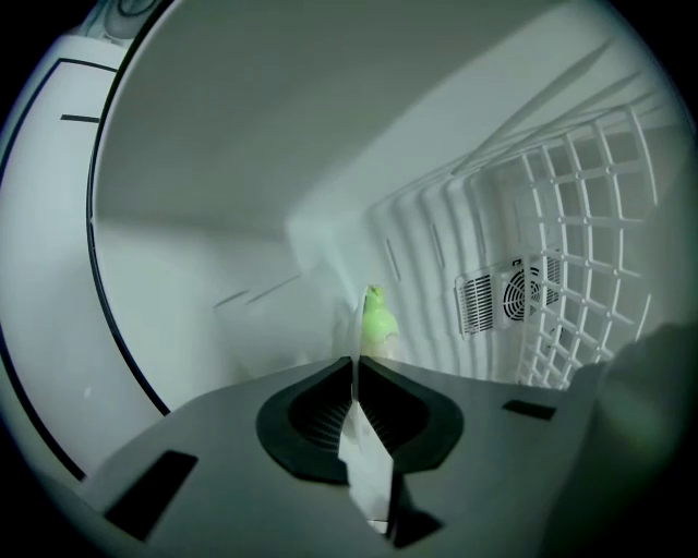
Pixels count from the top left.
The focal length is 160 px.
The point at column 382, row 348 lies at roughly 0.120 meters from the camera.
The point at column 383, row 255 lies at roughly 0.215 meters from the camera.
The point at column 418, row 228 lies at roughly 0.196 meters from the camera.
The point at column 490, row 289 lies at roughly 0.193 meters from the camera.
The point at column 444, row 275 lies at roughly 0.205 meters from the camera.
